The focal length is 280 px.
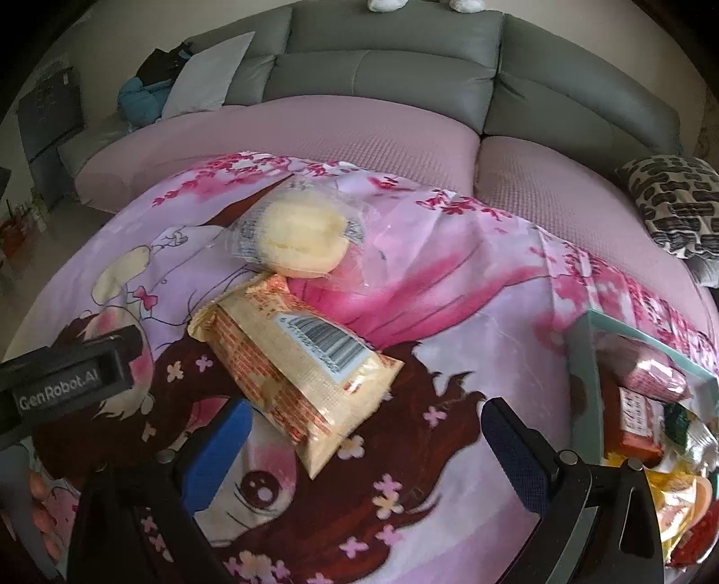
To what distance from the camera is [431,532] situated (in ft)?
0.306

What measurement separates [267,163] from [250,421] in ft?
1.000

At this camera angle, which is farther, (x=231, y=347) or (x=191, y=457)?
(x=231, y=347)

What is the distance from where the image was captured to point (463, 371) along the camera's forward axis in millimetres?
143

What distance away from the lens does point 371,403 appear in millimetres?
120

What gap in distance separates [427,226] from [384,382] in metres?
0.144

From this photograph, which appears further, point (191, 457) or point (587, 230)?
point (587, 230)

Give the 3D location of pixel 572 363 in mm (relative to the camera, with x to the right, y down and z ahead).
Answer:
(134, 30, 140)

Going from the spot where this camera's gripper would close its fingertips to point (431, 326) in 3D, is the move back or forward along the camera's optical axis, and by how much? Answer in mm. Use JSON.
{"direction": "forward", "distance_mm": 30}

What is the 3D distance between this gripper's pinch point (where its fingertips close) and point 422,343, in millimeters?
45

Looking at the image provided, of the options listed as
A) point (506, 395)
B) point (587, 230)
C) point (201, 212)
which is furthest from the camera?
point (587, 230)

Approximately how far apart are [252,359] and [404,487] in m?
0.089

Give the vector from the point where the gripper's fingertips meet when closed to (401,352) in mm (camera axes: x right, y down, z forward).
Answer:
(19, -17, 19)

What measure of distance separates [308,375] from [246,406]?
0.028m

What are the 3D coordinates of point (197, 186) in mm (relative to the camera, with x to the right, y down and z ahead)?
(-188, -148, 245)

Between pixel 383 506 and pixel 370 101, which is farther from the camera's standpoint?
pixel 370 101

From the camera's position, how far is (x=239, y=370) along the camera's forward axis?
0.116m

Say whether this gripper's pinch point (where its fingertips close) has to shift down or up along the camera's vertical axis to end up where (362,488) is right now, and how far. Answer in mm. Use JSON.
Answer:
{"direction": "down", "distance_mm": 39}

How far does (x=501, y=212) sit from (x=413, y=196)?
0.324 ft

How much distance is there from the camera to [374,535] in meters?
0.093

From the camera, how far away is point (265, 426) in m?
0.120

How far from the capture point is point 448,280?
182 mm

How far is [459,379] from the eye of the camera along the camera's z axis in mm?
140

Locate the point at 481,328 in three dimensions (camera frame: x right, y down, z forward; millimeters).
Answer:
(72, 7, 160)

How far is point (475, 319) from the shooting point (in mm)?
164

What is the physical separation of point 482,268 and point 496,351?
0.070 m

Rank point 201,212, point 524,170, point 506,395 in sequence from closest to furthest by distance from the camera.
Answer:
point 506,395
point 201,212
point 524,170
